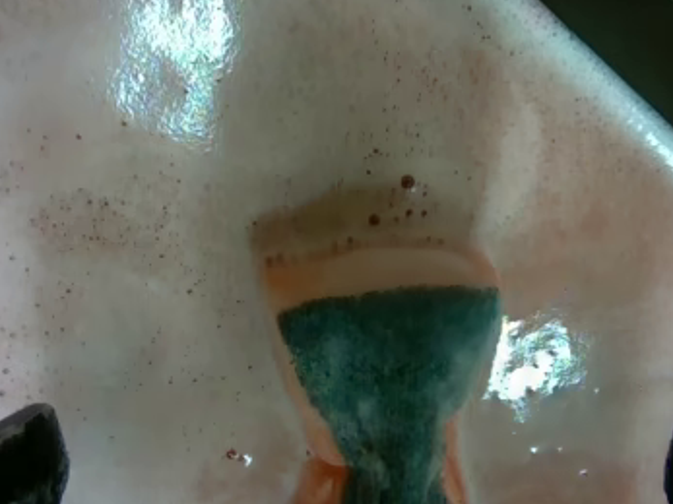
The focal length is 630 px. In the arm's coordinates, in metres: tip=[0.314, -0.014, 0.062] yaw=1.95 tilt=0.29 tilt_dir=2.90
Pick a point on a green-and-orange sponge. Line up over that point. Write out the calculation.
Green-and-orange sponge: at (388, 388)
Where the gripper would land: (338, 365)
Error right in the image ≈ 0.008 m
Error up in the image ≈ -0.003 m
Image right, in the arm's axes = (cos(yaw), sin(yaw)) = (cos(1.95), sin(1.95)) = (-0.370, 0.929)
Image up, in the arm's axes = (-sin(yaw), cos(yaw)) = (-0.929, -0.370)
Move = error right · image right + error up · image up = 0.008 · (-0.370, 0.929) + (-0.003) · (-0.929, -0.370) = (0.000, 0.009) m
Target = tip + move = (0.314, -0.014) + (0.000, 0.009) = (0.314, -0.005) m
Length of the move = √(0.000² + 0.009²) = 0.009 m
Lined up before moving (within 0.02 m)? 0.009 < 0.02, so yes
